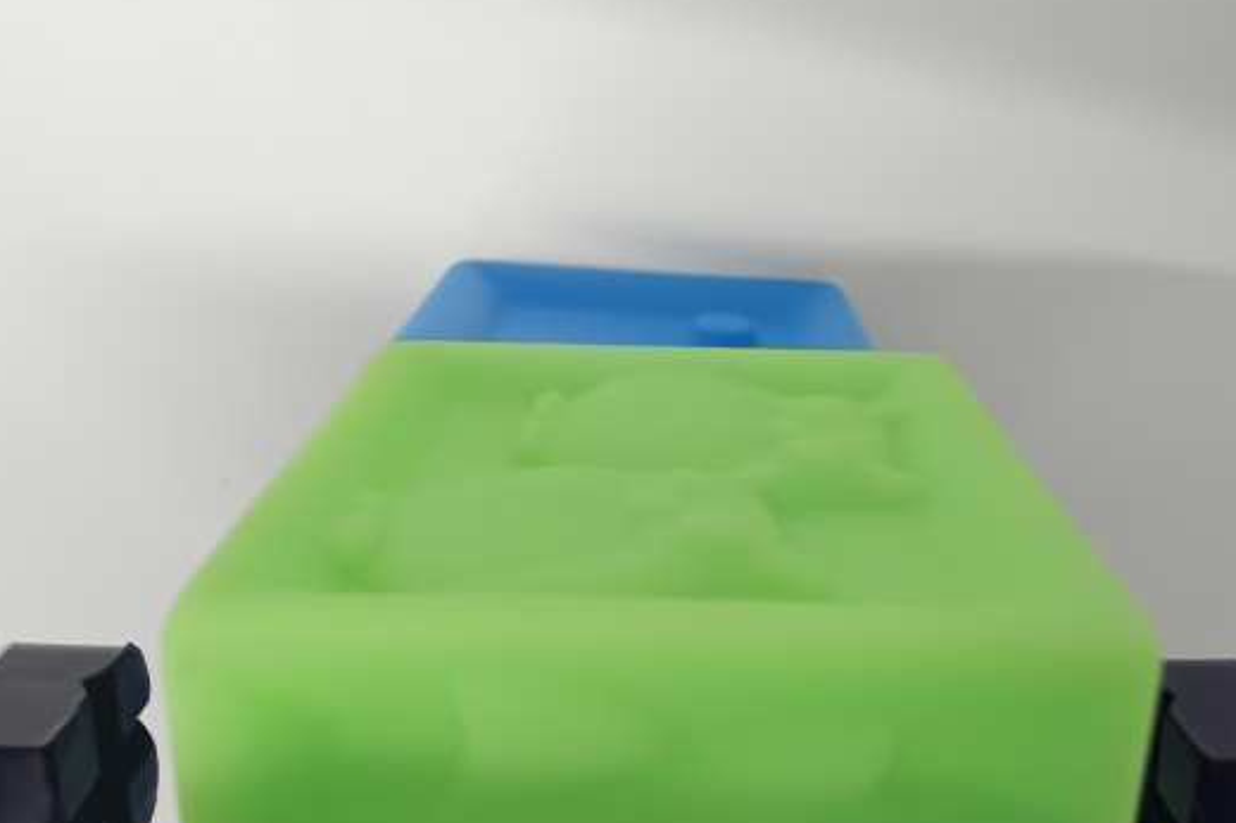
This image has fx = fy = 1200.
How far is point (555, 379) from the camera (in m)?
0.10
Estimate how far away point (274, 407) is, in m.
0.17
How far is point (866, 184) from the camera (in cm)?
16.3
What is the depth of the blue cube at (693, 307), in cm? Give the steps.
Real size ~ 5.5 cm
Opposite edges: (425, 299), (855, 312)
Apparent size = sqrt((855 - 425)**2 + (312 - 299)**2) = 430 px
Distance = focal length * real size / apparent size = 1200 * 5.5 / 430 = 15.3 cm
